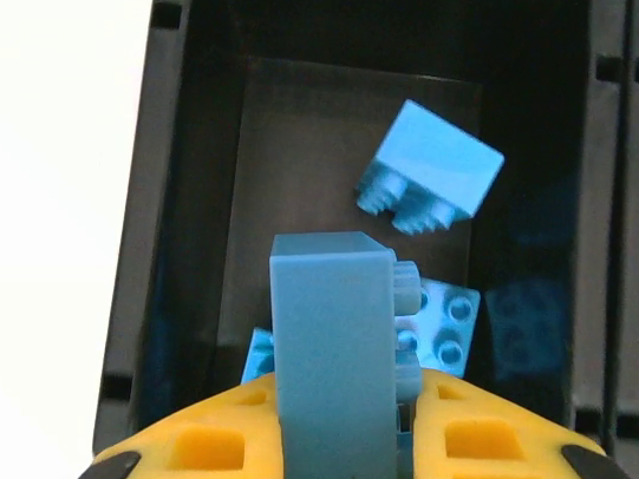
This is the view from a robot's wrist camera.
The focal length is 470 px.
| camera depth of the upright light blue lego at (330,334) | 6.9 centimeters. |
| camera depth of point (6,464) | 18.6 centimeters. |
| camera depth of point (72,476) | 18.6 centimeters. |
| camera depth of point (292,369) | 6.9 centimeters. |
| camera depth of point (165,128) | 11.2 centimeters. |
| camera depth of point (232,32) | 16.0 centimeters. |
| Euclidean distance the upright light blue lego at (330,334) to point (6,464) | 18.4 centimeters. |
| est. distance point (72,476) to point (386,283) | 18.0 centimeters. |
